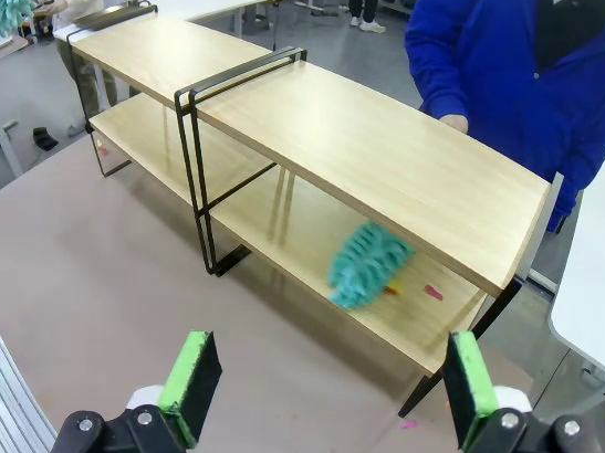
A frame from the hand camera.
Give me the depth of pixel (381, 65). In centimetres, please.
Pixel (381, 65) sits about 293.0 cm away.
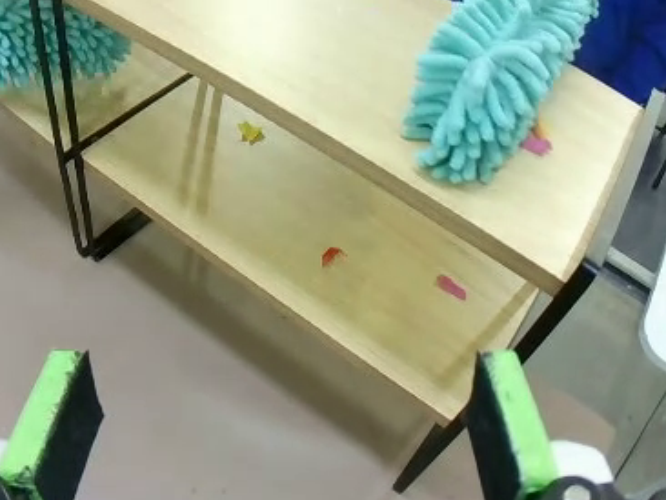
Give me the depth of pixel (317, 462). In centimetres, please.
Pixel (317, 462) sits about 59.3 cm away.
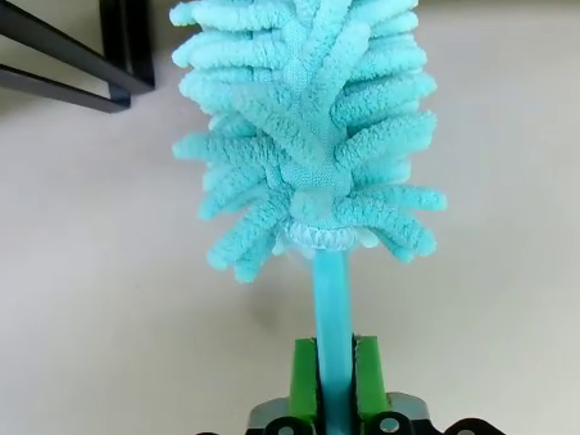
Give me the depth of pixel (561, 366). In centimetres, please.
Pixel (561, 366) sits about 24.1 cm away.
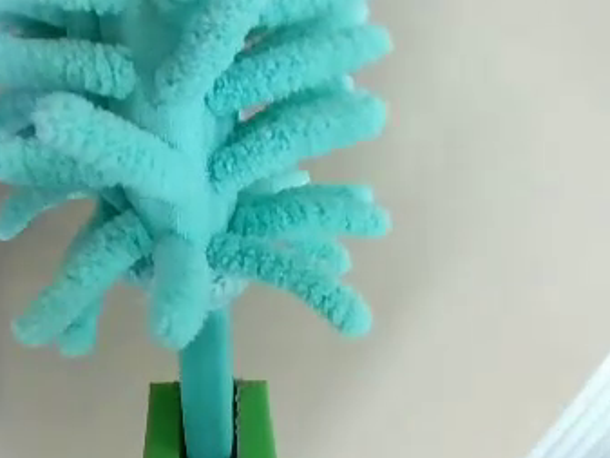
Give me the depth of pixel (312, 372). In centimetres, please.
Pixel (312, 372) sits about 26.4 cm away.
